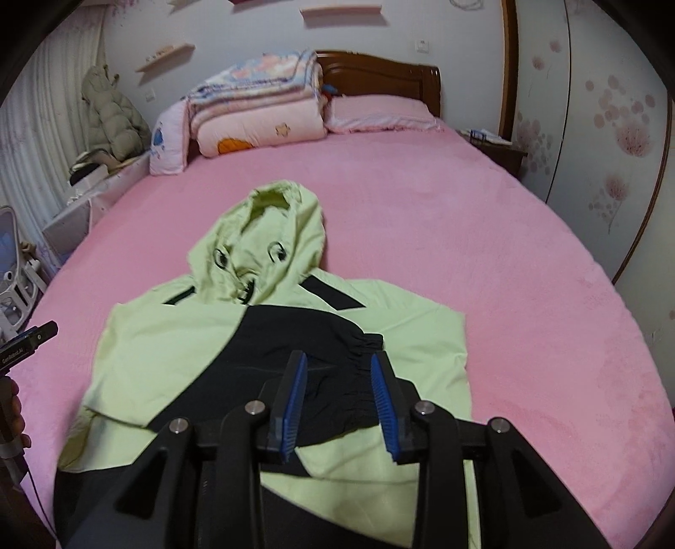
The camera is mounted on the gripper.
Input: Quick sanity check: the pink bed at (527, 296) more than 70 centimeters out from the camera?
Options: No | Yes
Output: No
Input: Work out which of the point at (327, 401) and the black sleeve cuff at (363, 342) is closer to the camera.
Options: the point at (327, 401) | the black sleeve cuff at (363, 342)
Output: the point at (327, 401)
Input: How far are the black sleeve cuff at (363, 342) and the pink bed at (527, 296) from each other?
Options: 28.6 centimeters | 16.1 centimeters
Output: 28.6 centimeters
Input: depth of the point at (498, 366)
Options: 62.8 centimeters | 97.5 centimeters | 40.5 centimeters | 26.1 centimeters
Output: 26.1 centimeters
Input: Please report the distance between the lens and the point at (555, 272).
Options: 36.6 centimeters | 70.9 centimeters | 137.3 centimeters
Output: 36.6 centimeters
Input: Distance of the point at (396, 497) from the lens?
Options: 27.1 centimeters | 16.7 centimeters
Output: 16.7 centimeters
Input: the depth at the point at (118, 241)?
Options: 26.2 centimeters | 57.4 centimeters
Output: 57.4 centimeters
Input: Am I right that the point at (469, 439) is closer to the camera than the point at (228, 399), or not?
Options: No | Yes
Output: Yes
